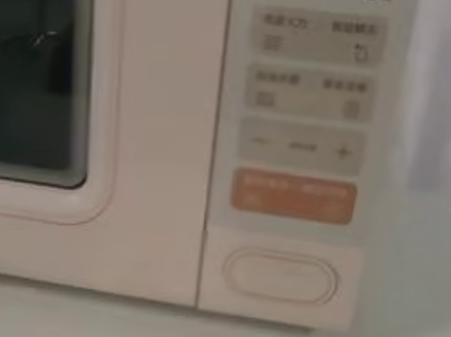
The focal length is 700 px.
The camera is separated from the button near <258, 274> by 354 millimetres.
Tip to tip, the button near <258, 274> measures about 56 millimetres.
